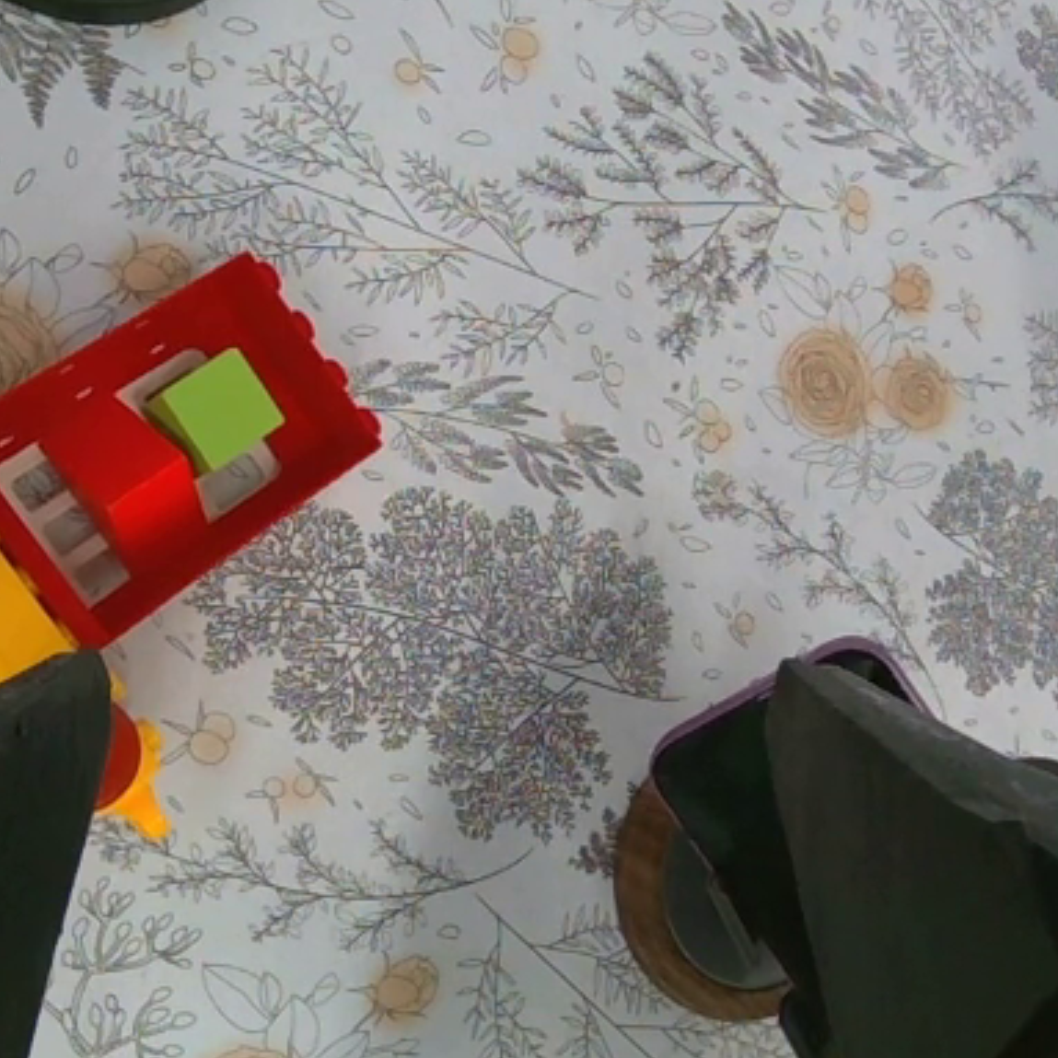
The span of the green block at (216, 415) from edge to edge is 1 inch.
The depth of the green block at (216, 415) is 12 inches.
